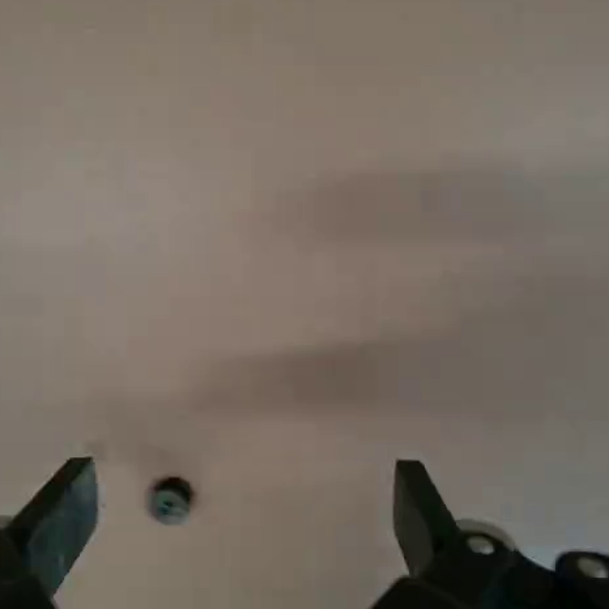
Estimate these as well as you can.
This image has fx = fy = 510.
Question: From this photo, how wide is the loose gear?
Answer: 2.2 centimetres.

